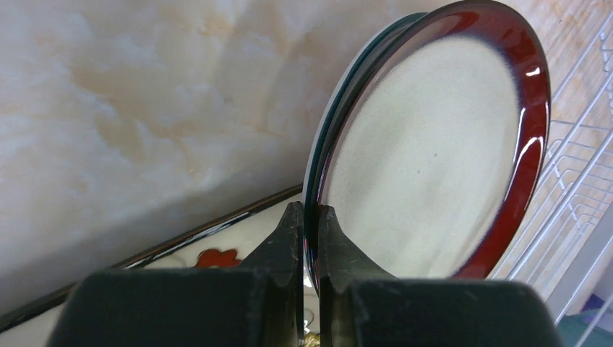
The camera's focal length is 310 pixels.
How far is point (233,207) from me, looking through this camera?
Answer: Roughly 194 millimeters
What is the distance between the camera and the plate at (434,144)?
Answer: Roughly 187 millimeters
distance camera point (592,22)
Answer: Roughly 331 millimeters
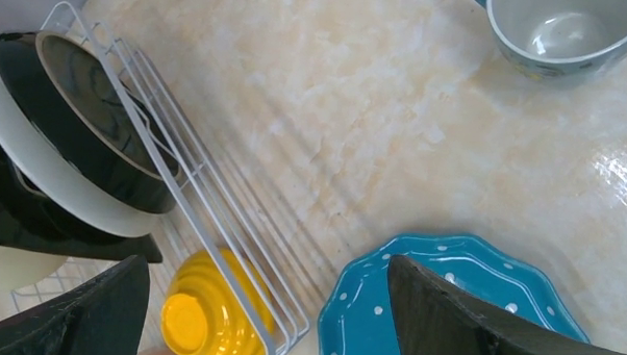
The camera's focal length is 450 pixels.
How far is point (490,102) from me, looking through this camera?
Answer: Roughly 359 millimeters
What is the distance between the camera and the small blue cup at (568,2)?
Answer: Roughly 338 millimeters
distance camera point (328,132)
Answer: Roughly 417 millimeters
